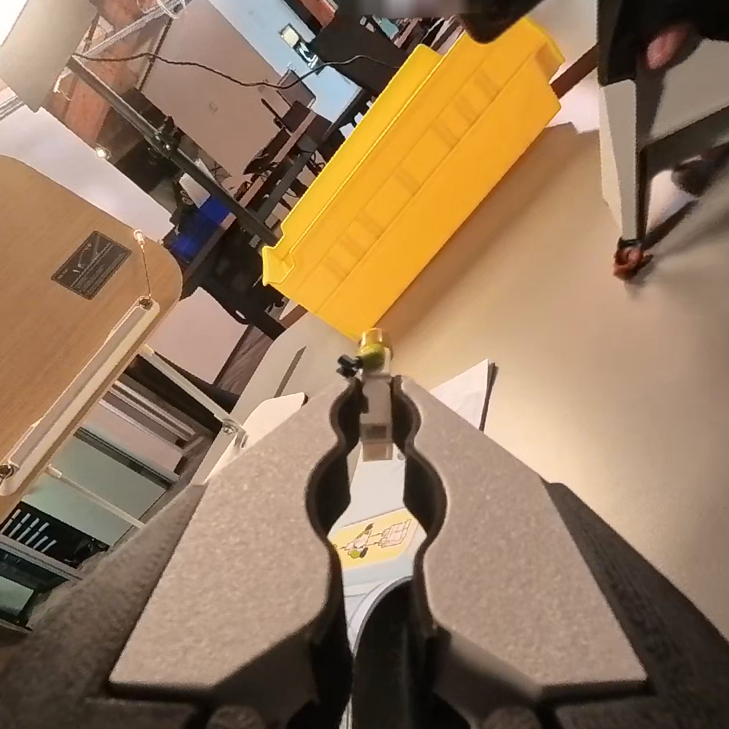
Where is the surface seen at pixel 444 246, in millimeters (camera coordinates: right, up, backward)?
(76, 100, -509)

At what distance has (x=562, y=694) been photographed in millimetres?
58

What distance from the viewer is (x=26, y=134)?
17.647 ft

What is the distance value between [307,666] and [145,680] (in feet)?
0.064

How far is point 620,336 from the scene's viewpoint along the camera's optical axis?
23.4cm

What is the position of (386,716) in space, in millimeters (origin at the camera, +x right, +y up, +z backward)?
(8, -122, -168)

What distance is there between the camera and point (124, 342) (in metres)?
0.502

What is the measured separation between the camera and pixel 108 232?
56.8cm

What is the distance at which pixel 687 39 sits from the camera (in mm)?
237

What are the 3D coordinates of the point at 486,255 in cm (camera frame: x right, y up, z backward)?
(9.4, 7.6, -41.6)

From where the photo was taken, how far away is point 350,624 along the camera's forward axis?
17.8 cm

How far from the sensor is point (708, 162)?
273 mm

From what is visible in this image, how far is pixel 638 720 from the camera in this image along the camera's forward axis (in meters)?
0.054
